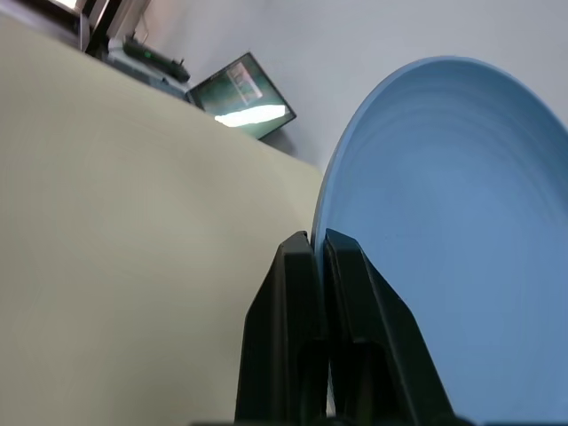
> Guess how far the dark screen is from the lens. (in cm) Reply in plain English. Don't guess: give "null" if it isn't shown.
The estimated depth of the dark screen from the camera is 90.3 cm.
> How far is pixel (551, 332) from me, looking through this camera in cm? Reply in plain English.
In camera coordinates, pixel (551, 332) has a depth of 15.2 cm.
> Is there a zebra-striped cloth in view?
No
